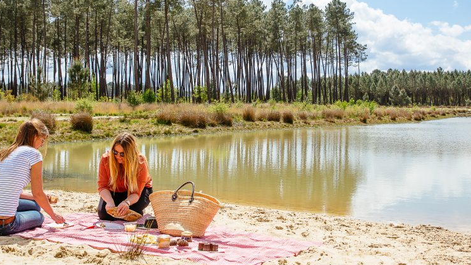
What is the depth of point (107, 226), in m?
5.46
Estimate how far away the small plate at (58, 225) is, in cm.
526.2
